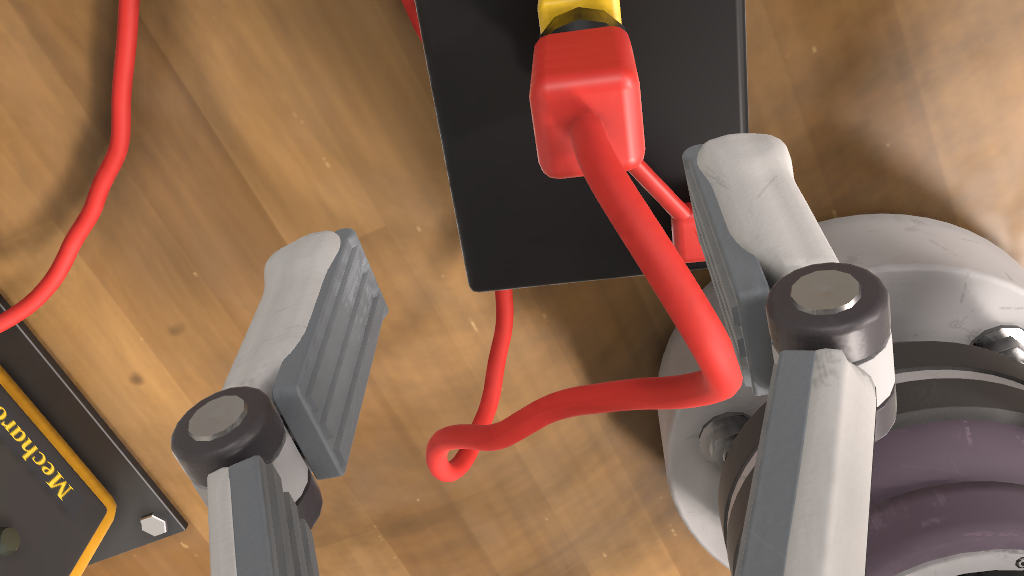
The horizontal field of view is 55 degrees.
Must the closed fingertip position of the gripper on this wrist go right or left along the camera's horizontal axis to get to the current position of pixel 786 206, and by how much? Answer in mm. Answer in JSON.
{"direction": "right", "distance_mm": 30}

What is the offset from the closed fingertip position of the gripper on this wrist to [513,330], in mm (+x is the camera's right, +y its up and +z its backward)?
(-1, -19, -294)

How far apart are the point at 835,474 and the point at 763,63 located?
30.4 cm

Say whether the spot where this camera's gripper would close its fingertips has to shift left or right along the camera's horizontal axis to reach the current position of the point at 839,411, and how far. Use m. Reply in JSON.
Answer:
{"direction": "right", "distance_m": 0.027}

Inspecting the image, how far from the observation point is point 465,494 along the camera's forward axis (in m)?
0.470

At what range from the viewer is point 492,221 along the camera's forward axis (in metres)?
0.279

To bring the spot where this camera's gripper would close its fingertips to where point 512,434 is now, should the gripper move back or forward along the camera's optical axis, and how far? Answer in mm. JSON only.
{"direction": "forward", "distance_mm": 119}

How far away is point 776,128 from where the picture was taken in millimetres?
374

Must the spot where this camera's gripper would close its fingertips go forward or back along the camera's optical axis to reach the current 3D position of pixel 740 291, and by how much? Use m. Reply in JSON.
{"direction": "back", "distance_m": 0.026}

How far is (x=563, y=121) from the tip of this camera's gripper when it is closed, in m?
0.072

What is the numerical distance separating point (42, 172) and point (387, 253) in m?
0.143

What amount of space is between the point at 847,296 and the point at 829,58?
11.41 inches

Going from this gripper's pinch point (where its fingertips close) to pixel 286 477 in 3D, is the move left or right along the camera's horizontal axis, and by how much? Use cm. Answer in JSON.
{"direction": "left", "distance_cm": 2.8}

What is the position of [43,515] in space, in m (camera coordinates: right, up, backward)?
(-0.201, -0.098, -0.419)

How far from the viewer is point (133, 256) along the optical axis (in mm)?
415

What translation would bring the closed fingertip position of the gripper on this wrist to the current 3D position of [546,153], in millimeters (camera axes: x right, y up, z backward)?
(5, 27, -68)

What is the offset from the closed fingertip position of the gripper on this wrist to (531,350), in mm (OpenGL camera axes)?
(7, -28, -299)

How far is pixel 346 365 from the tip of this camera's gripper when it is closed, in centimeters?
2.6

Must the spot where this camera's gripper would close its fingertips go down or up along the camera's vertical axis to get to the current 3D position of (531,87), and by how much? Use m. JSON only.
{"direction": "up", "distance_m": 0.040}

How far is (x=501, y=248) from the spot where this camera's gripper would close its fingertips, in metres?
0.154
